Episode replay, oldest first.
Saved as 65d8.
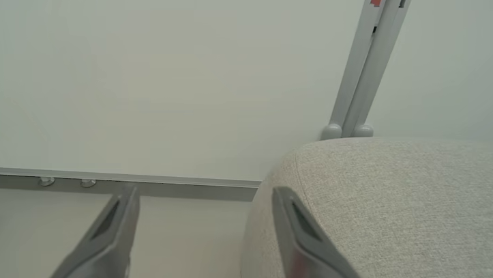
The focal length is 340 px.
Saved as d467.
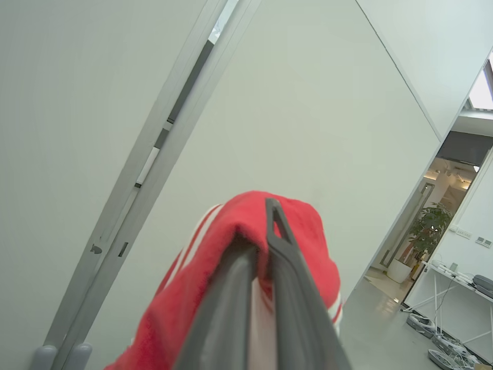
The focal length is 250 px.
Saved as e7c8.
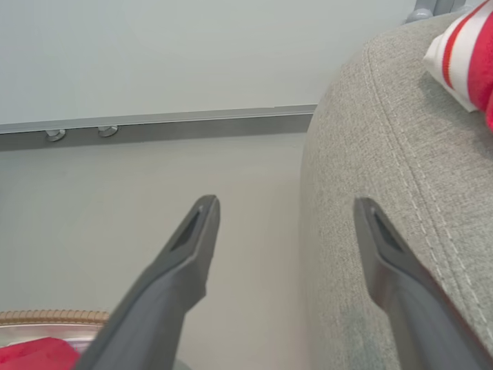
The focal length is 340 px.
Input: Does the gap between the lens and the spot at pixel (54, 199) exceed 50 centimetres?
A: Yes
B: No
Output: A: Yes
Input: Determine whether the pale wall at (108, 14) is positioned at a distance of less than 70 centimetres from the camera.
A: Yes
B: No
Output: A: Yes
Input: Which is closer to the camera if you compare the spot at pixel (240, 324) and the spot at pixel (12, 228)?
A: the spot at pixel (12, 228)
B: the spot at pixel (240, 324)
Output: B: the spot at pixel (240, 324)
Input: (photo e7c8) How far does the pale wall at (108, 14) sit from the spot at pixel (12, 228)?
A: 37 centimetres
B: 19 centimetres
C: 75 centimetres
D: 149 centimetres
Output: A: 37 centimetres
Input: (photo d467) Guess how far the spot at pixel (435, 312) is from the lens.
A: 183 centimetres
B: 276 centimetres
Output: B: 276 centimetres
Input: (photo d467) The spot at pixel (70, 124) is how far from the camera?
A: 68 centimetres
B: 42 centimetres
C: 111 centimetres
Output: B: 42 centimetres
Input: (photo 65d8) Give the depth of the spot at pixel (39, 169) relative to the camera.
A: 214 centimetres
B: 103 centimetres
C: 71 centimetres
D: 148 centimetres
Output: C: 71 centimetres
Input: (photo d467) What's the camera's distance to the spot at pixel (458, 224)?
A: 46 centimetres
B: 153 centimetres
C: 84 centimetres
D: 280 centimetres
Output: D: 280 centimetres
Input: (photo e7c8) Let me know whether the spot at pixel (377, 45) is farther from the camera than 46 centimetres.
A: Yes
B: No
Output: B: No
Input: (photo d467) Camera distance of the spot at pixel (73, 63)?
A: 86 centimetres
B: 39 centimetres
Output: B: 39 centimetres
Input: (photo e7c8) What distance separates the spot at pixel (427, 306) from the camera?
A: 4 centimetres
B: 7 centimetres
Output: B: 7 centimetres
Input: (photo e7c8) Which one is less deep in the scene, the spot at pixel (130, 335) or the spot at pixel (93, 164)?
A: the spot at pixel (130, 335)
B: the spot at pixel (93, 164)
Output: A: the spot at pixel (130, 335)
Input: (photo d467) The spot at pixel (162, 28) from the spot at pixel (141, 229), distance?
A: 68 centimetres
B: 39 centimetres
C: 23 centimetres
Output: B: 39 centimetres
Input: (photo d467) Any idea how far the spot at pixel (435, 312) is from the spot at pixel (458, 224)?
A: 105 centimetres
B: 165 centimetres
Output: A: 105 centimetres
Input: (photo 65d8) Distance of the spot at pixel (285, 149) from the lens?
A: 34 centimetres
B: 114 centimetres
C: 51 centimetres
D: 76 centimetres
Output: D: 76 centimetres
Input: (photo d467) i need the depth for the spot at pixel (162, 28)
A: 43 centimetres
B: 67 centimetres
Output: A: 43 centimetres
